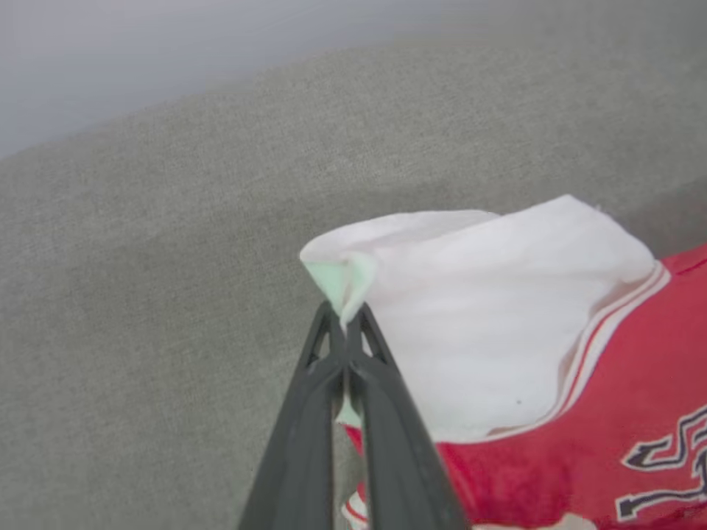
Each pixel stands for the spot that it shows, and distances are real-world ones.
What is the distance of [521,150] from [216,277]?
21.6 cm

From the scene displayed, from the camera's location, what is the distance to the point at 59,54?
0.969 feet

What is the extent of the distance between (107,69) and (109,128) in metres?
0.137

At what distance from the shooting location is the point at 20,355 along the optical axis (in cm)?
20.6

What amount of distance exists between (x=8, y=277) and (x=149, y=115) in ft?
0.454

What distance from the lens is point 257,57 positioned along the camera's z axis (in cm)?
36.2

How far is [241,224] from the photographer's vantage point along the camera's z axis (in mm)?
226

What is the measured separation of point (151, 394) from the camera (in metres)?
0.204

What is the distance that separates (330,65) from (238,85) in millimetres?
68

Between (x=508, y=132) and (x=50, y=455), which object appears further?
(x=508, y=132)

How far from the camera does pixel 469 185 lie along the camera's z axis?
0.235 meters

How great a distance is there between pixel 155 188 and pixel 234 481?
0.603ft

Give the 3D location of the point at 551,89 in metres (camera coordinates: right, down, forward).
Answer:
(0.144, -0.128, 0.258)

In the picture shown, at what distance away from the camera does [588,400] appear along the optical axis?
0.654ft

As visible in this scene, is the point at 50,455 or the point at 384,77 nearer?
the point at 50,455

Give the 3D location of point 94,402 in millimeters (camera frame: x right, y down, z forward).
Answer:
(-149, 79, 202)

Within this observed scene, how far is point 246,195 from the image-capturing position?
0.754 feet

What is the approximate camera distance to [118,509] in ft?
0.629

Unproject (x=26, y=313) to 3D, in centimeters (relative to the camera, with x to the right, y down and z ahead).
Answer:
(-20.1, 3.0, 21.1)

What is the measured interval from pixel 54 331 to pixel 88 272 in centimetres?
4.0
